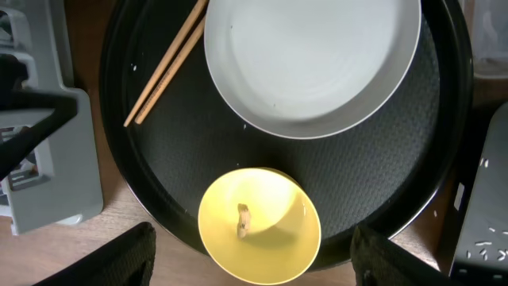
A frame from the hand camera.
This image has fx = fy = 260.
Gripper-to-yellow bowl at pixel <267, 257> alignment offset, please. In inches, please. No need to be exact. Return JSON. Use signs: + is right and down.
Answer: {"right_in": 1, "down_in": 6}
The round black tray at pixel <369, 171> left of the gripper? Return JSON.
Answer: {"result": false}
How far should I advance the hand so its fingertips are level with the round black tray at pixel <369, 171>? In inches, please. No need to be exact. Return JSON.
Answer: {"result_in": 6}
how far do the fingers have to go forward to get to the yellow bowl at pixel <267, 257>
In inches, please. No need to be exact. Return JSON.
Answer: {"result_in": 5}
